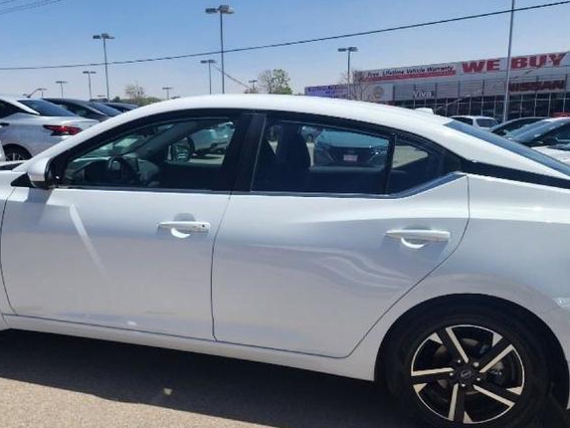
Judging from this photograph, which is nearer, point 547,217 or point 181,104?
point 547,217

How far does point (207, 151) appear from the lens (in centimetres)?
346

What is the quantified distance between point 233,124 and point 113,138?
663 mm

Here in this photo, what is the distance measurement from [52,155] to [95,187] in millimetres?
304

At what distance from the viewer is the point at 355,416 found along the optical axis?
332 centimetres

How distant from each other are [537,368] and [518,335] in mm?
180

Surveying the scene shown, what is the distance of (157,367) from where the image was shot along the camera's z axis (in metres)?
3.74

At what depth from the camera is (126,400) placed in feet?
10.8

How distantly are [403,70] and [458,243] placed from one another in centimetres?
6426

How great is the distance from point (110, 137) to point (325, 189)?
47.3 inches

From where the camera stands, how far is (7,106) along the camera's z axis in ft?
35.7

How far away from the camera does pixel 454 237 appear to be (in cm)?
294

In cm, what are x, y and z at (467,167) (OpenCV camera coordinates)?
(83, -21, 310)

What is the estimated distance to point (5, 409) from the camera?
3105mm

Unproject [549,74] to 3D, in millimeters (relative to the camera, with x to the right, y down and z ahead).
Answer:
(22312, -11747, 58290)

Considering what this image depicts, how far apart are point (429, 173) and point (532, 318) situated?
794mm

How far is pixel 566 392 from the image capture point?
2.97m

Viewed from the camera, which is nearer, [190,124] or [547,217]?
[547,217]

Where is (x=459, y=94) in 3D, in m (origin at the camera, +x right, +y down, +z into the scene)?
(15.42, -10.62, 60.45)

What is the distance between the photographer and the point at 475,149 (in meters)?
3.13
